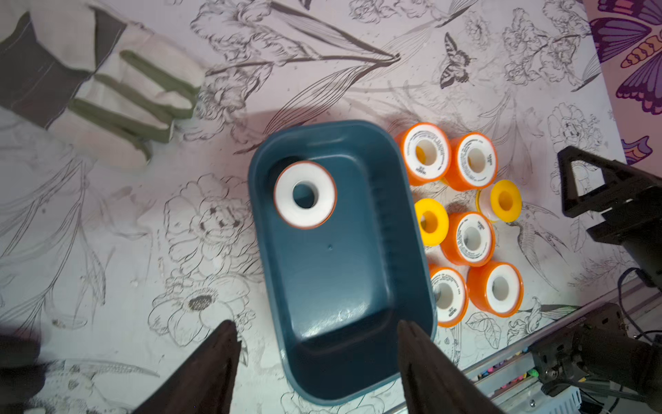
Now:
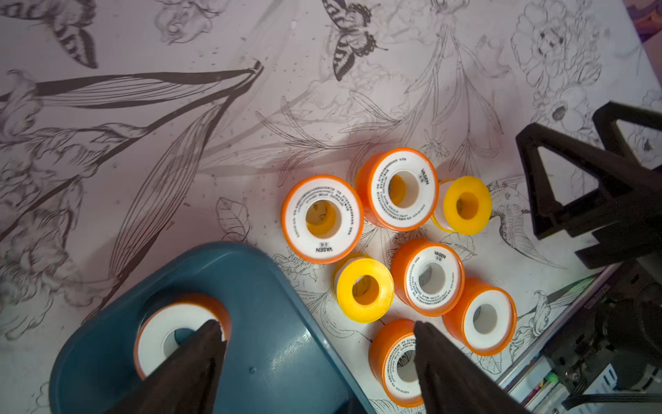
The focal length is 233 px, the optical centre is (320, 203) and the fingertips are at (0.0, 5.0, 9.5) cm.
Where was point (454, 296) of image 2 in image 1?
[483, 260]
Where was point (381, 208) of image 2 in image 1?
[461, 165]
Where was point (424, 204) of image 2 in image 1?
[486, 177]
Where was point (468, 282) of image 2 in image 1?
[493, 258]
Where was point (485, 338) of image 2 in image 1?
[497, 303]
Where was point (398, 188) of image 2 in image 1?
[471, 160]
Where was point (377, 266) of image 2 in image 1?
[440, 209]
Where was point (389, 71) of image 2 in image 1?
[472, 98]
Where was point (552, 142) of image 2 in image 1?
[584, 156]
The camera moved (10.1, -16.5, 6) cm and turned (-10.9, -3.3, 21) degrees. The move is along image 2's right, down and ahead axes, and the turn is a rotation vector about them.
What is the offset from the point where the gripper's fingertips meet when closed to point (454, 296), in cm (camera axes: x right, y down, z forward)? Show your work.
Match in image 1: (483, 260)
Lens distortion: small
Without the rotation = (483, 260) rotated by (10.9, 3.3, -21) degrees = (505, 150)
Parallax in y = 150 - 296 = -146 px
Pixels from centre = 150 - 203 = -53 px
Depth = (focal length * move down - pixels from centre * move ahead) / parallax = (233 * (-16.5) - (-53) * 6) / (-146) = (-3844.5 - (-318)) / (-146) = -3526.5 / (-146) = 24.2 cm
Right of the camera ~ 14.0 cm
Down from the camera ~ 9.1 cm
Offset = (right, down, depth) - fingertips = (14.0, 9.1, 24.2) - (0.0, 5.0, 9.5) = (14.0, 4.1, 14.7) cm
Between the fingers? no
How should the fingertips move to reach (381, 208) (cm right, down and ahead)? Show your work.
Match in image 1: (461, 165)
Lens distortion: small
Without the rotation = (461, 165) rotated by (10.9, 3.3, -21) degrees = (457, 58)
Parallax in y = 58 - 208 = -150 px
Pixels from centre = 58 - 203 = -145 px
Depth = (focal length * move down - pixels from centre * move ahead) / parallax = (233 * (-16.5) - (-145) * 6) / (-150) = (-3844.5 - (-870)) / (-150) = -2974.5 / (-150) = 19.8 cm
Right of the camera = (x - centre x) * depth / focal length = (381 - 320) * 19.8 / 233 = 5.2 cm
Down from the camera = (y - centre y) * depth / focal length = (208 - 203) * 19.8 / 233 = 0.4 cm
Offset = (right, down, depth) - fingertips = (5.2, 0.4, 19.8) - (0.0, 5.0, 9.5) = (5.2, -4.6, 10.3) cm
Between the fingers? no
